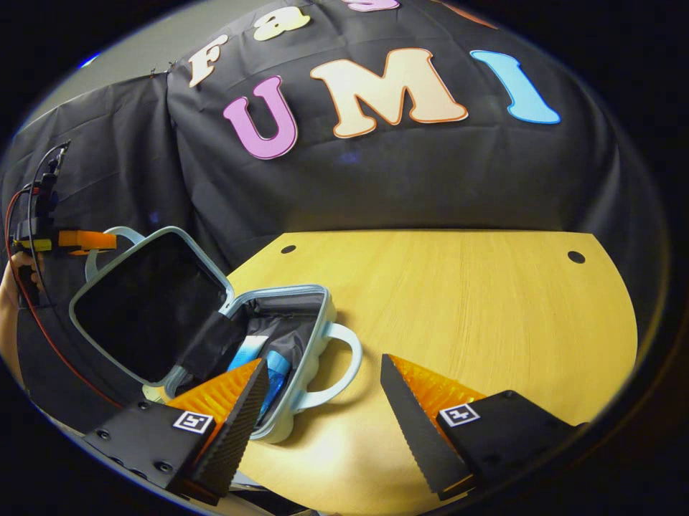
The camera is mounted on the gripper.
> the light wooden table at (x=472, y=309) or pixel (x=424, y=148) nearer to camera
Between the light wooden table at (x=472, y=309) and pixel (x=424, y=148), the one closer to the camera is the light wooden table at (x=472, y=309).
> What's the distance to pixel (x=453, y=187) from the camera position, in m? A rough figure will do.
Pixel (x=453, y=187) is at a depth of 0.57m.
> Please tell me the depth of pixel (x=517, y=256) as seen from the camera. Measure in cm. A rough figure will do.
Pixel (x=517, y=256) sits 46cm from the camera.
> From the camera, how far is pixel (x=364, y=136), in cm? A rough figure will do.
The range from the camera to pixel (x=364, y=136) is 57cm.
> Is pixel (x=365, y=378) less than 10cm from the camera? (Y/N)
N
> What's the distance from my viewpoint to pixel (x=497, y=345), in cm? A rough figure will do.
The camera sees pixel (x=497, y=345) at a depth of 29cm.
